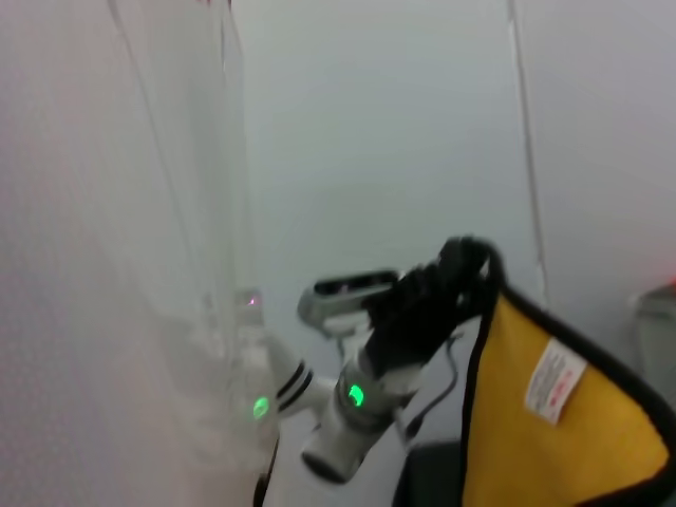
Query: What's the distance to the spot at (489, 109) from the camera position?
Result: 77.4 centimetres
Query: How far away does the spot at (316, 236) sit from the point where this was shot?
Result: 82.7 centimetres
Query: Checking: how far is the spot at (547, 104) from my camera right now?
Result: 76.1 centimetres
Query: Calculate the distance from the spot at (423, 256) to the spot at (473, 88).
Result: 21.3 centimetres
